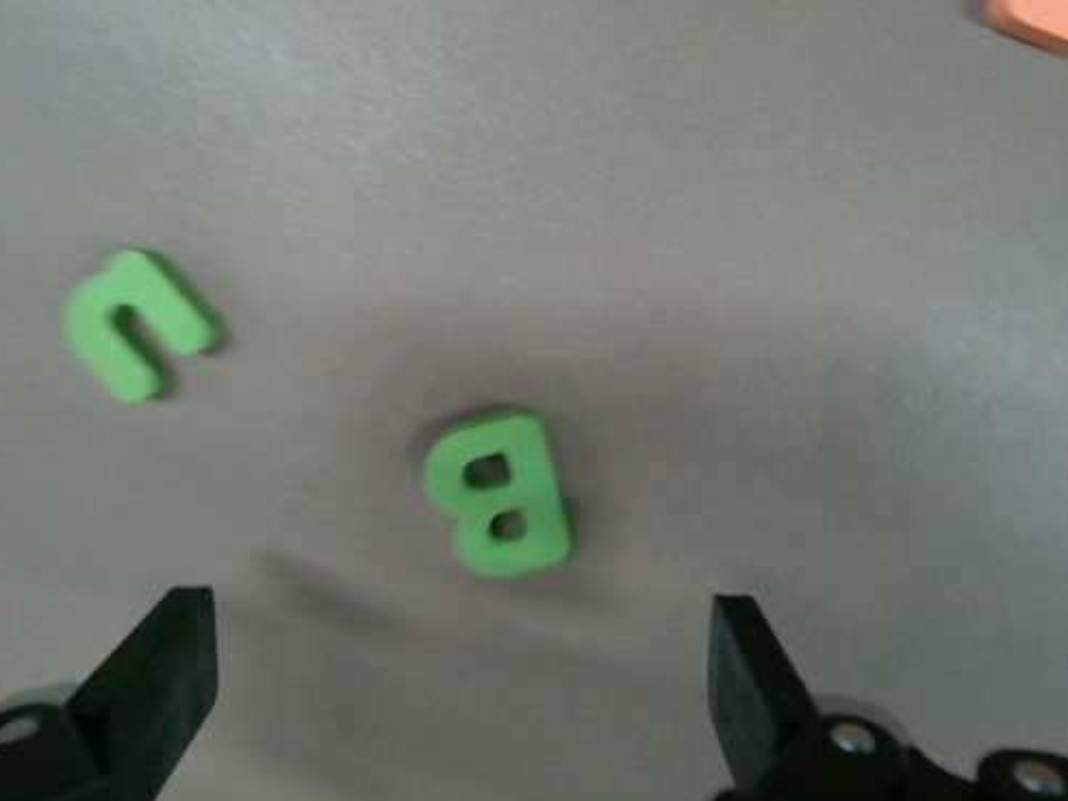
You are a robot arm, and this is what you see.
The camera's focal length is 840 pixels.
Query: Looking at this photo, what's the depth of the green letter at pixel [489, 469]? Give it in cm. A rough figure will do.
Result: 18 cm
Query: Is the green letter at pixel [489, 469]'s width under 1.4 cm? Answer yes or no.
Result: no
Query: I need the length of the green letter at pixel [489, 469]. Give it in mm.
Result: 35 mm
